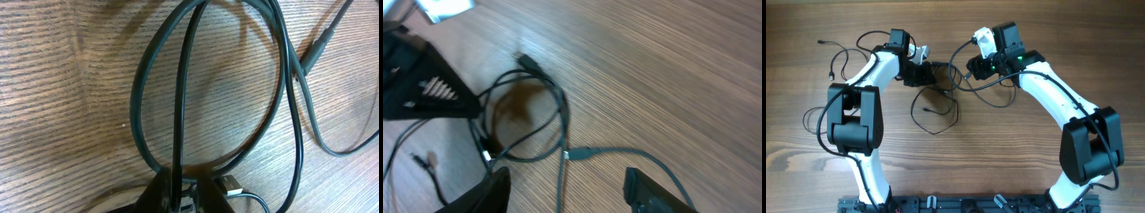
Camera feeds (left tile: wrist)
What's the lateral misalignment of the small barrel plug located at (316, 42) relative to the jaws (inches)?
3.7 inches to the right.
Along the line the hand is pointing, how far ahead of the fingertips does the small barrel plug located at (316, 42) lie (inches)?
Around 3.8 inches.
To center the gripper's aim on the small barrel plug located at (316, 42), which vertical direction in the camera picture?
Up.
